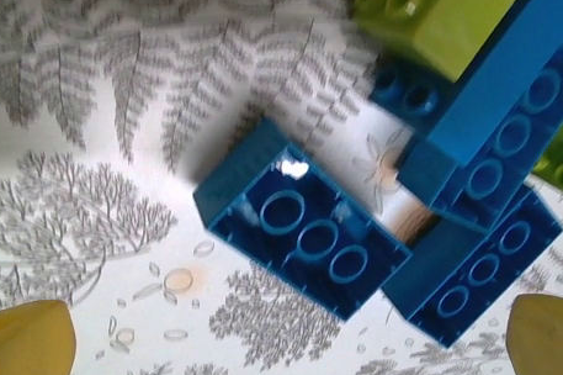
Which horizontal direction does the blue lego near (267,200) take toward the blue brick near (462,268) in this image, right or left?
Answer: Right
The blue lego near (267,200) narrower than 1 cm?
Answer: No
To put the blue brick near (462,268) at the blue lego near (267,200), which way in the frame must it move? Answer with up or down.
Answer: Up
